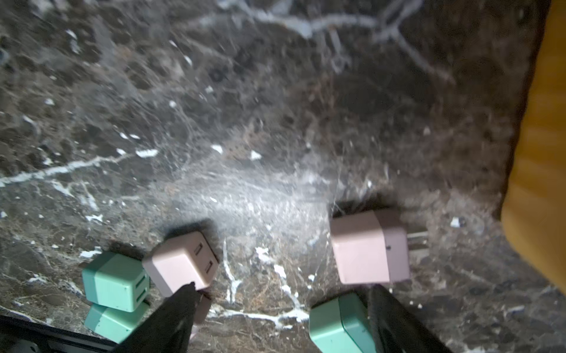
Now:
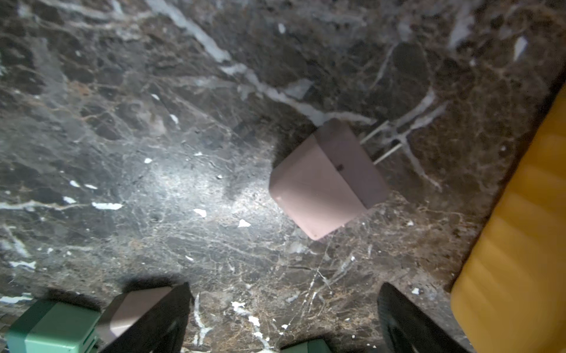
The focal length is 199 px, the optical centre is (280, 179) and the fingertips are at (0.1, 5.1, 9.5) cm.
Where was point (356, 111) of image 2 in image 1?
[340, 11]
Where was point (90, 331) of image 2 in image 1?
[141, 276]
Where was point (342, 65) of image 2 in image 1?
out of view
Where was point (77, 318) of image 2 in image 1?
[132, 264]
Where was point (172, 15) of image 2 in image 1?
out of view
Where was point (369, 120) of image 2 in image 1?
[354, 18]
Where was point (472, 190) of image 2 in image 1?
[494, 76]
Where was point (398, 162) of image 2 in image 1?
[395, 57]
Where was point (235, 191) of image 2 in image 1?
[243, 121]
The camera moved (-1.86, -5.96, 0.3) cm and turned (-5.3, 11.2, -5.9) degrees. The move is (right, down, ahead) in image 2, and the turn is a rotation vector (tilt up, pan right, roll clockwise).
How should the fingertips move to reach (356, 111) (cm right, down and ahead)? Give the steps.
Same point in image 1: (340, 11)
Lens distortion: small
Corrected for the turn = (340, 11) rotated by (5.3, -11.2, 5.9) degrees = (321, -8)
Shift in y = -8 - 111 = -119 px
Pixels from centre = -8 - 179 = -187 px
Depth = (focal length * move down - pixels from centre * move ahead) / shift = (199 * (-5.96) - (-187) * 0.3) / (-119) = (-1186.04 - (-56.1)) / (-119) = -1129.94 / (-119) = 9.5 cm
Right of the camera: about 3.7 cm
Down from the camera: about -3.0 cm
Offset = (right, down, depth) - fingertips = (3.7, -3.0, 9.5) - (0.1, 5.1, 9.5) = (3.6, -8.1, 0.0) cm
Between the fingers? no
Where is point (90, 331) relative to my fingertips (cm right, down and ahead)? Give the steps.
Same point in image 1: (141, 276)
Lens distortion: small
Corrected for the turn = (141, 276) rotated by (5.3, -11.2, 5.9) degrees = (70, 251)
Shift in y = 251 - 331 = -80 px
Pixels from centre = 251 - 179 = 72 px
Depth = (focal length * move down - pixels from centre * move ahead) / shift = (199 * (-5.96) - 72 * 0.3) / (-80) = (-1186.04 - 21.6) / (-80) = -1207.64 / (-80) = 15.1 cm
Right of the camera: about -14.5 cm
Down from the camera: about 10.8 cm
Offset = (right, down, depth) - fingertips = (-14.5, 10.8, 15.1) - (0.1, 5.1, 9.5) = (-14.6, 5.7, 5.6) cm
Between the fingers? no
